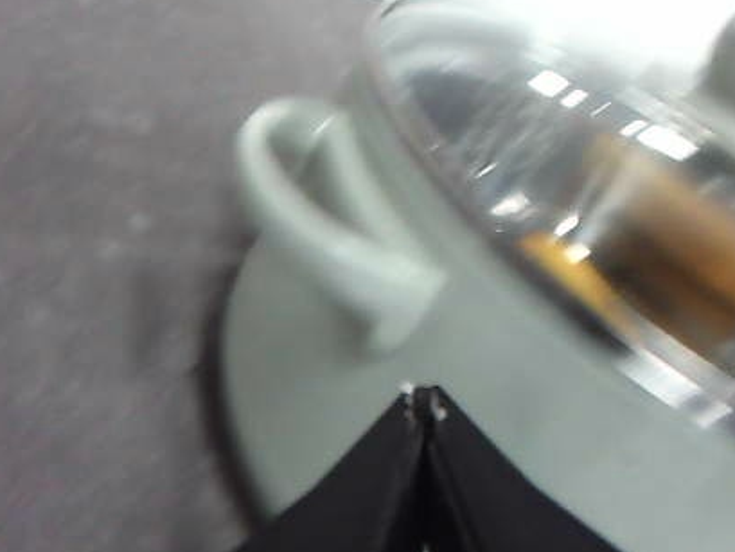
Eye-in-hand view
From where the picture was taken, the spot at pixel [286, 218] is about 0.186 meters away.
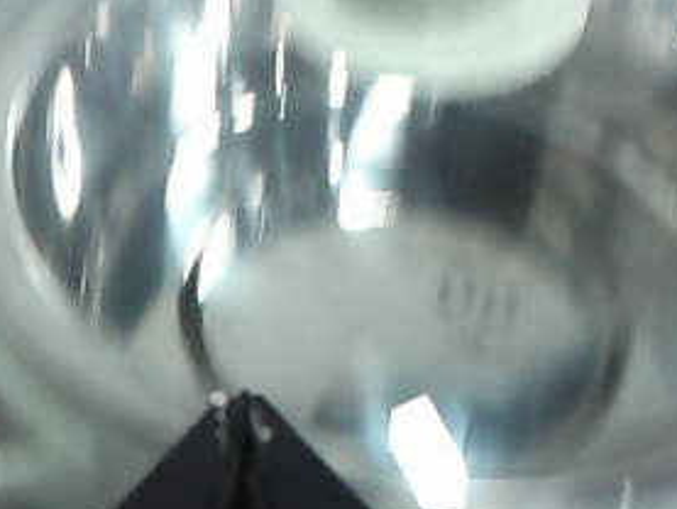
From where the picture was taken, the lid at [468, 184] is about 0.398 meters away.
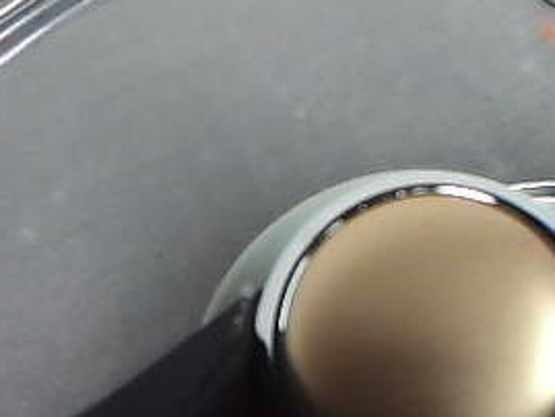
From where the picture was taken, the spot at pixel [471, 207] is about 0.115 meters away.
